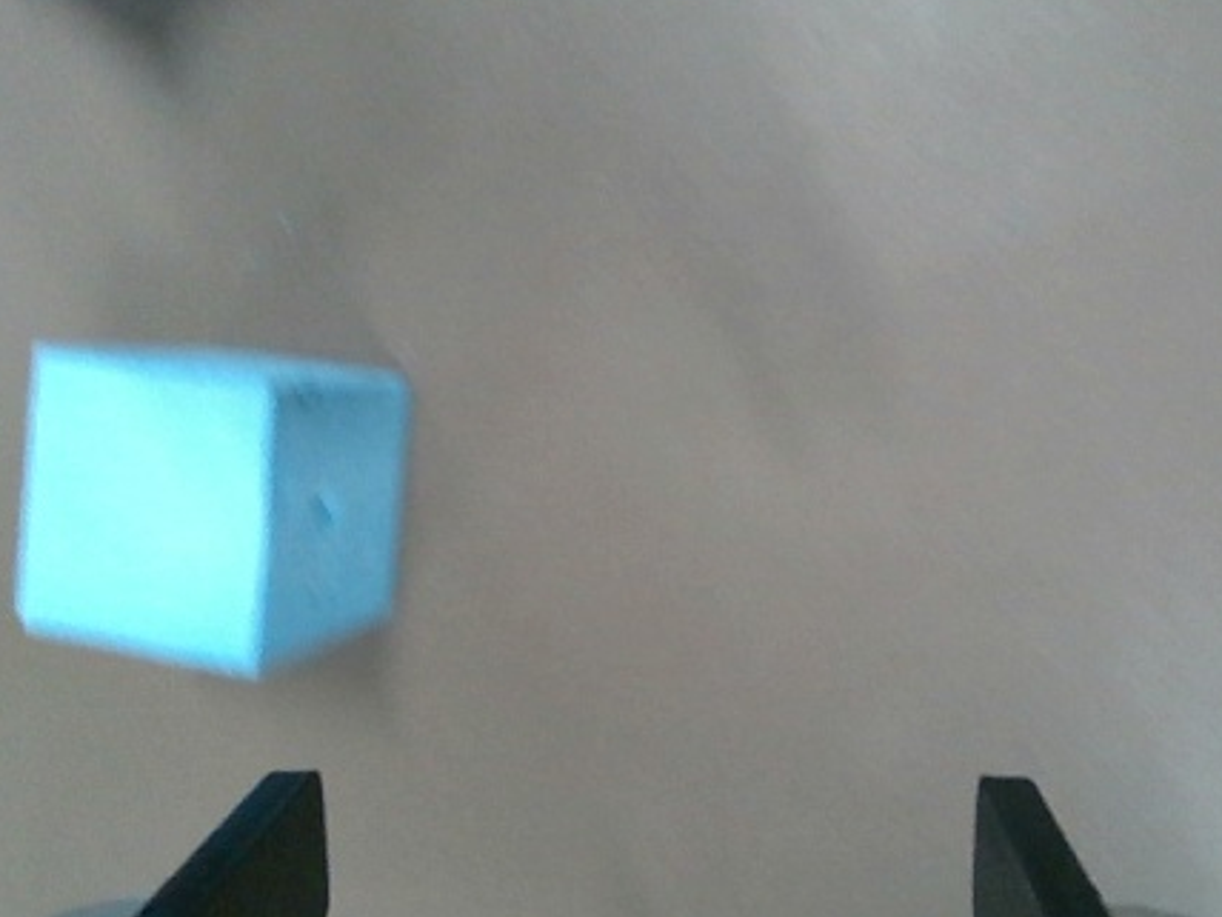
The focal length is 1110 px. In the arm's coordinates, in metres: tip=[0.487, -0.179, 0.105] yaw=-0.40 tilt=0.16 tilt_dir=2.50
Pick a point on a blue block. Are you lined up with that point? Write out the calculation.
Blue block: at (212, 489)
Going straight down, the gripper lands at: (749, 656)
Offset right in the image ≈ -0.104 m
Offset up in the image ≈ 0.048 m
Image right, in the arm's axes = (cos(yaw), sin(yaw)) = (cos(-0.40), sin(-0.40)) = (0.921, -0.389)
Image up, in the arm's axes = (-sin(yaw), cos(yaw)) = (0.389, 0.921)
Move = offset right × image right + offset up × image up = -0.104 × (0.921, -0.389) + 0.048 × (0.389, 0.921) = (-0.077, 0.085) m
Goal = tip + move = (0.487, -0.179) + (-0.077, 0.085) = (0.410, -0.094) m
Length of the move = √((-0.077)² + 0.085²) = 0.115 m
Lined up (within 0.02 m)? 0.115 ≥ 0.02, so no
